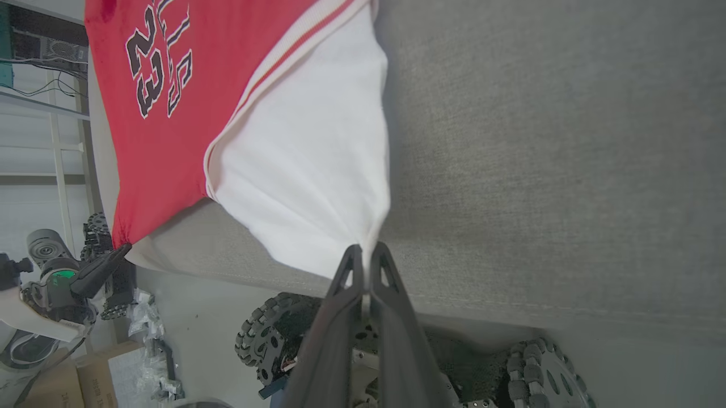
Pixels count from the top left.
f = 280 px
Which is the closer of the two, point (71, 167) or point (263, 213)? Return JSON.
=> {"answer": "point (263, 213)"}
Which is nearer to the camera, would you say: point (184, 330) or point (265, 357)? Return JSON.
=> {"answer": "point (265, 357)"}
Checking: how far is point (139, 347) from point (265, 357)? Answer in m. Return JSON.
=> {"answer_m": 1.547}
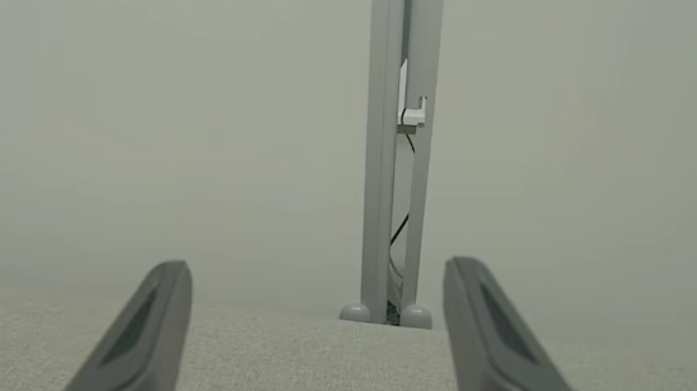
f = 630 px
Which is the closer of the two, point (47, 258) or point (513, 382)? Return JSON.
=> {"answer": "point (513, 382)"}
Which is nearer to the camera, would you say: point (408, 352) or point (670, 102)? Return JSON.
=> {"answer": "point (408, 352)"}
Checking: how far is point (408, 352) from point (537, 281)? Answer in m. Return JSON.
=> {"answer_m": 0.334}
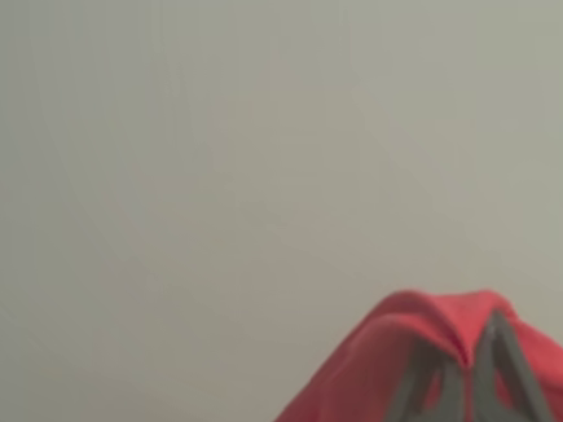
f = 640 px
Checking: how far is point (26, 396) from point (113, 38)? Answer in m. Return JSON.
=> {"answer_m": 0.194}
